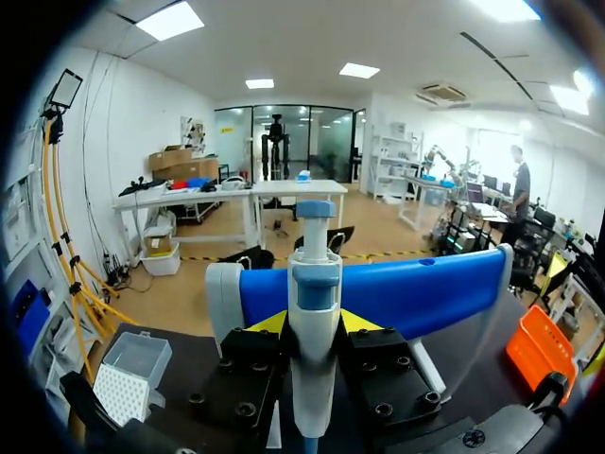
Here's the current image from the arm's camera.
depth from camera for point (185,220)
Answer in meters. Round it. 2.8 m
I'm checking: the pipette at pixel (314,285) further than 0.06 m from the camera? yes
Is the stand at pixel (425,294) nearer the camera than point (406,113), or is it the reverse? the stand at pixel (425,294)
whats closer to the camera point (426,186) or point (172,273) point (172,273)
